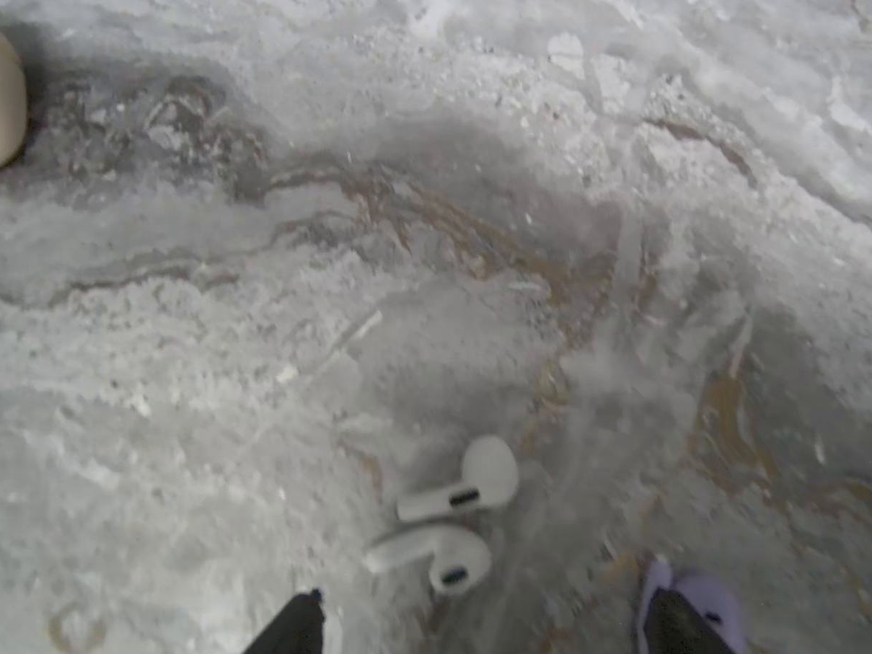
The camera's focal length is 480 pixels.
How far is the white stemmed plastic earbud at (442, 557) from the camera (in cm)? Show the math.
Actual size ≈ 2.8 cm
Edge pixels: (384, 539), (487, 572)
Apparent size = √((487 - 384)² + (572 - 539)²) = 108 px
Depth = focal length × actual size / apparent size = 480 × 2.8 / 108 = 12.4 cm
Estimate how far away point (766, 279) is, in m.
0.144
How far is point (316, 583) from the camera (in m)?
0.126
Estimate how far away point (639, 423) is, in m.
0.135
